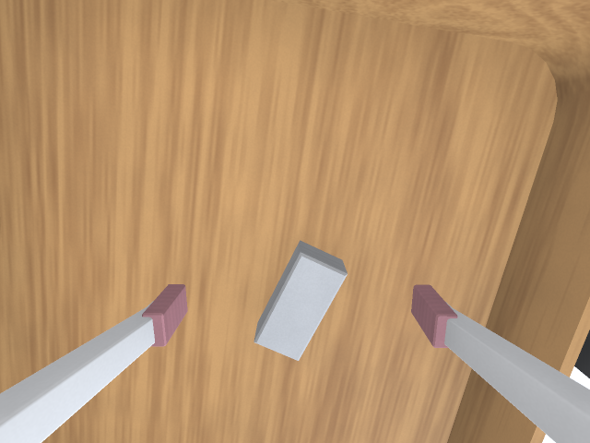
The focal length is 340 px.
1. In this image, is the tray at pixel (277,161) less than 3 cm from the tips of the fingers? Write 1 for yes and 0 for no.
0
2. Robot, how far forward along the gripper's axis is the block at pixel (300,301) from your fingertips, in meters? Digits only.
0.010
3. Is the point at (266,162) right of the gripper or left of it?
left
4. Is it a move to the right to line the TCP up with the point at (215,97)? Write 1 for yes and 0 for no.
0
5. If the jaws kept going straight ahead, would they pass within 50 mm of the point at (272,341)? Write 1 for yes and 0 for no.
1
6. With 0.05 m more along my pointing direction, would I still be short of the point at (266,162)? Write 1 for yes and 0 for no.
0
